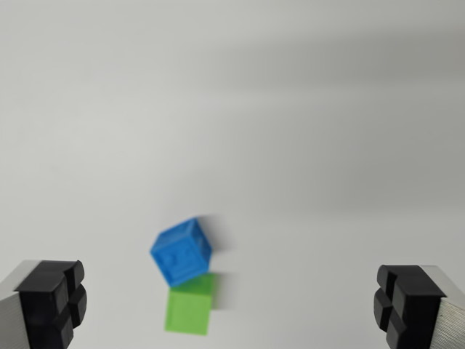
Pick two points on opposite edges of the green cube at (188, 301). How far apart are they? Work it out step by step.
Actual size ≈ 5.3 cm
Edges: (168, 299), (211, 305)
Size in pixels = sqrt((211 - 168)^2 + (305 - 299)^2) = 43 px
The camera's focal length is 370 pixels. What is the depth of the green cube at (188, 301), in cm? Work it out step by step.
Distance from the camera = focal length * actual size / size in pixels = 370 * 5.3 / 43 = 45.6 cm
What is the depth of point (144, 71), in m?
0.436
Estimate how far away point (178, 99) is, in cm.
44.3
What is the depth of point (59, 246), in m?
0.490
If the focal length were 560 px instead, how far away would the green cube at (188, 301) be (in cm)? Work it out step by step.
Distance from the camera = focal length * actual size / size in pixels = 560 * 5.3 / 43 = 69.0 cm
